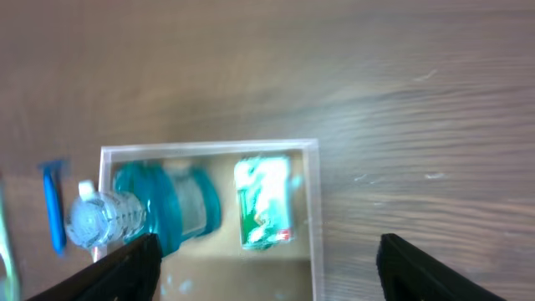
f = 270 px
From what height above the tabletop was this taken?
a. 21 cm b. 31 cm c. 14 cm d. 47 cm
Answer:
b.
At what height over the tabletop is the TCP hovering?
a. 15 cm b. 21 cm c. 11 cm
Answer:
b.
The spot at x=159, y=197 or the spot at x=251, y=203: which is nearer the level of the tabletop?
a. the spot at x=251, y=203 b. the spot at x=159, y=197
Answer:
a.
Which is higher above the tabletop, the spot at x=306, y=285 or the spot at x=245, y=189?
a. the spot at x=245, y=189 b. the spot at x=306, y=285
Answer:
a.
